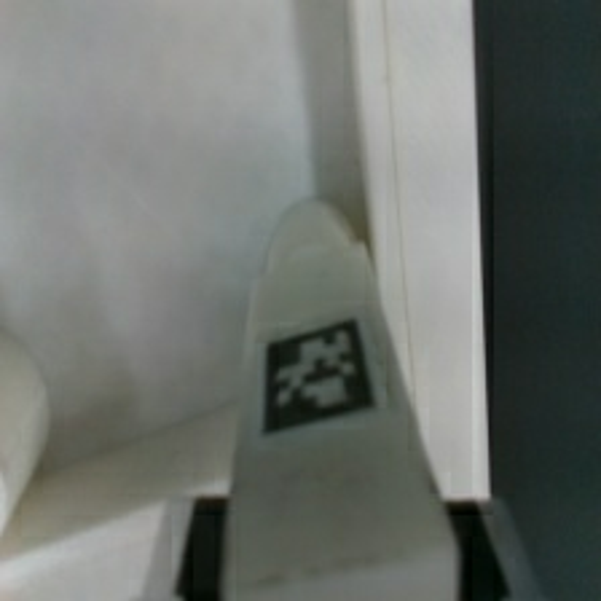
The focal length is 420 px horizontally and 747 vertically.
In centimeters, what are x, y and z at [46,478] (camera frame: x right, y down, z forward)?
(-9.4, 3.8, 15.5)

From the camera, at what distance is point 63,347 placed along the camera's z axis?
0.147 metres

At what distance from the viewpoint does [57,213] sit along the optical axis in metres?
0.138

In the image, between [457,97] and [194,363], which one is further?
[194,363]

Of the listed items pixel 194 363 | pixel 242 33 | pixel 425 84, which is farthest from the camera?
pixel 194 363

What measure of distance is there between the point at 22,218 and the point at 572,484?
206mm

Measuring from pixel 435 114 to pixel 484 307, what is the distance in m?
0.059

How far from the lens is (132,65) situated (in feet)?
0.422

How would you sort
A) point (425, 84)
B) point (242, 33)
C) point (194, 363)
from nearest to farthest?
point (425, 84) < point (242, 33) < point (194, 363)

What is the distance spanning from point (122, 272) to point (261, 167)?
0.051 m

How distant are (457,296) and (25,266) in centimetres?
13.7

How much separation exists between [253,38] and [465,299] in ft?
0.246

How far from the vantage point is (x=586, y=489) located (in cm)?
16.7

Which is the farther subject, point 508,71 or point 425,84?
point 508,71

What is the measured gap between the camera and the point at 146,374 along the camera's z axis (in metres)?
0.149

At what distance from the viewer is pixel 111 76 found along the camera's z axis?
0.424ft

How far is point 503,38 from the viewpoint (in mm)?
130

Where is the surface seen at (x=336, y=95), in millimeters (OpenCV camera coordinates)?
(10, -35, 131)

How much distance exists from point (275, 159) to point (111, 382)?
0.073 m

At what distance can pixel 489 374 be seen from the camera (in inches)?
6.12

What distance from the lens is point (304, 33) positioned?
12.7cm

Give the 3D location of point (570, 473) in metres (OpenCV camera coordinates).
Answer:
(0.103, 0.039, 0.166)

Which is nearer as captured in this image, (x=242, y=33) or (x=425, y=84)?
(x=425, y=84)
